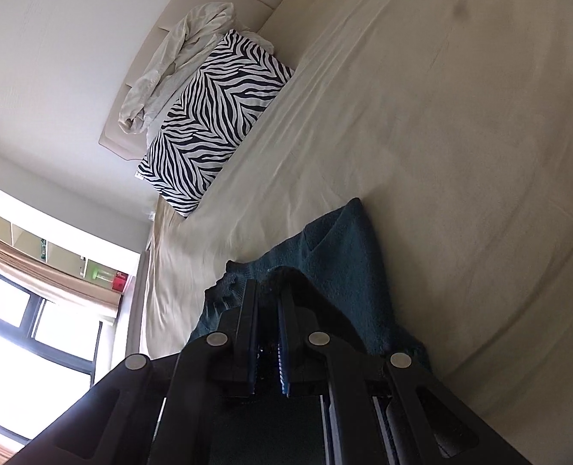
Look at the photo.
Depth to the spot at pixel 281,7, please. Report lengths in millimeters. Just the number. 1069
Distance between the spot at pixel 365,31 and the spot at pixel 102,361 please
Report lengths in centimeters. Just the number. 290.0
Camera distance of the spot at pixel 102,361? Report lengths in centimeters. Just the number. 186.7
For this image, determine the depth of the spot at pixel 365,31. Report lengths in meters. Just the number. 0.357
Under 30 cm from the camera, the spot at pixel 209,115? no
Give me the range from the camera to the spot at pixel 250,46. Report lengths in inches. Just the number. 24.5
